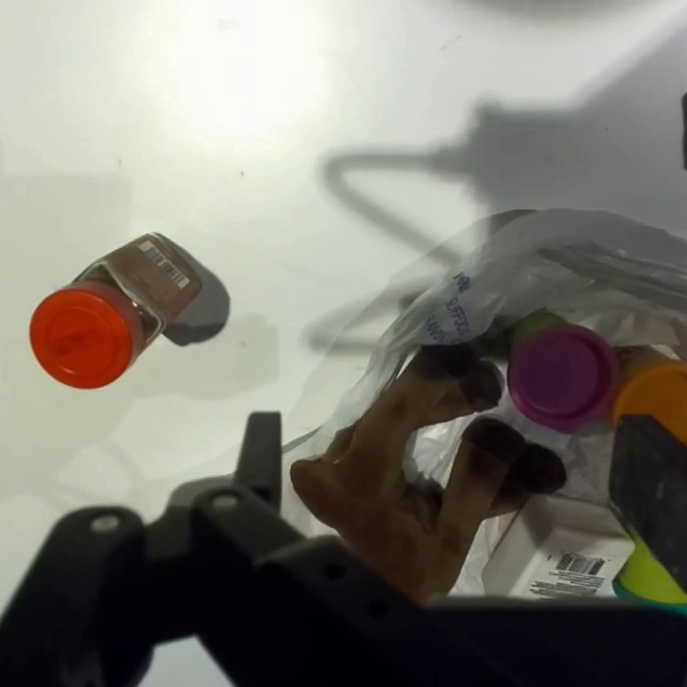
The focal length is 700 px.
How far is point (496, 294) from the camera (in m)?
0.324
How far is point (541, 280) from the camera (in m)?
0.341
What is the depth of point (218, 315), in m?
0.395
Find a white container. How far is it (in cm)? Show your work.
Location: (555, 534)
Endpoints: (495, 547), (633, 547)
Apparent span = 633 − 495 = 138 px
Physical span ≈ 7.3 cm
Depth = focal length × physical span / apparent span = 700 × 7.3 / 138 = 37.0 cm
